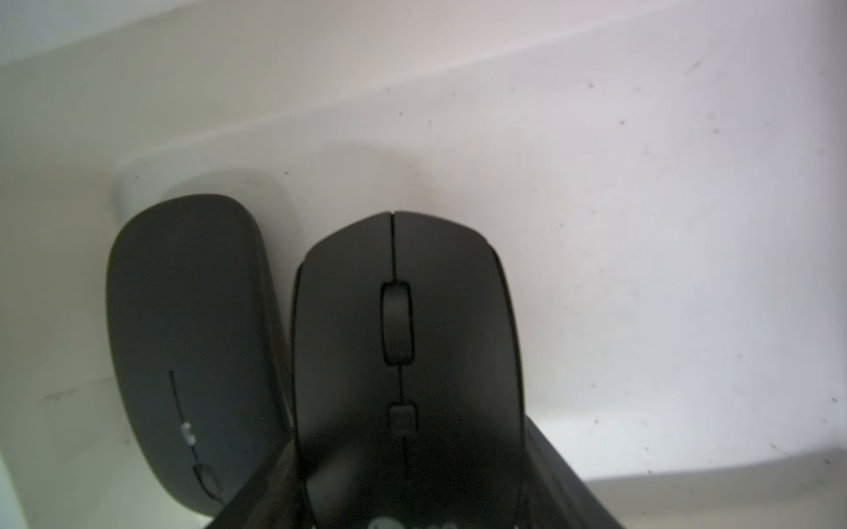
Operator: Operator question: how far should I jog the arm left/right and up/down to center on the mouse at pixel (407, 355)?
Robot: Left: 0.3 centimetres, then up: 4.0 centimetres.
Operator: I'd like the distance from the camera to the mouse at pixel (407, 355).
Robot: 6.8 centimetres.
